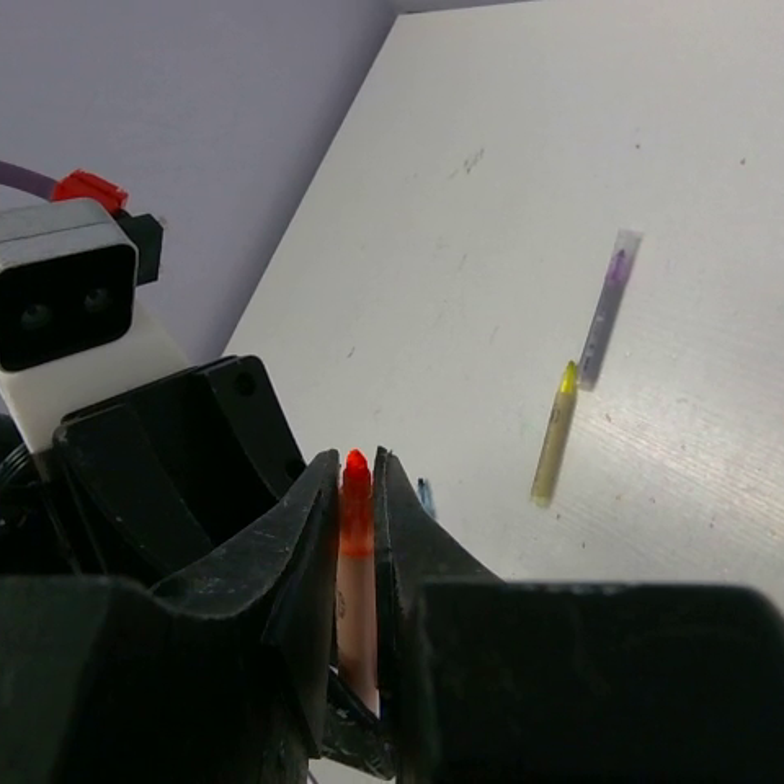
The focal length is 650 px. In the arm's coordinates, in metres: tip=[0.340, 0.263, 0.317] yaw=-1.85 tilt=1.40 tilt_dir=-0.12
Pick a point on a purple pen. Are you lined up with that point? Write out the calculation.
Purple pen: pixel (623, 253)
Where the gripper would land if lowered straight down: (739, 607)
Gap right in the picture ≈ -0.022 m
Gap up in the picture ≈ 0.248 m
Picture right, in the arm's axes = (cos(yaw), sin(yaw)) = (cos(-1.85), sin(-1.85)) = (-0.276, -0.961)
Picture up, in the arm's axes = (-sin(yaw), cos(yaw)) = (0.961, -0.276)
Move = gap right * picture right + gap up * picture up = -0.022 * (-0.276, -0.961) + 0.248 * (0.961, -0.276) = (0.244, -0.047) m
Goal = tip + move = (0.340, 0.263) + (0.244, -0.047) = (0.584, 0.216) m
Length of the move = sqrt(0.244^2 + (-0.047)^2) = 0.248 m
Lined up (within 0.02 m)? 0.248 >= 0.02, so no
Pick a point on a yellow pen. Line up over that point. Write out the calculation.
Yellow pen: pixel (557, 432)
Where the gripper would land if lowered straight down: (739, 607)
Gap right in the picture ≈ -0.090 m
Gap up in the picture ≈ 0.127 m
Picture right, in the arm's axes = (cos(yaw), sin(yaw)) = (cos(-1.85), sin(-1.85)) = (-0.276, -0.961)
Picture up, in the arm's axes = (-sin(yaw), cos(yaw)) = (0.961, -0.276)
Move = gap right * picture right + gap up * picture up = -0.090 * (-0.276, -0.961) + 0.127 * (0.961, -0.276) = (0.147, 0.051) m
Goal = tip + move = (0.340, 0.263) + (0.147, 0.051) = (0.487, 0.314) m
Length of the move = sqrt(0.147^2 + 0.051^2) = 0.156 m
Lined up already (within 0.02 m)? 0.156 >= 0.02, so no
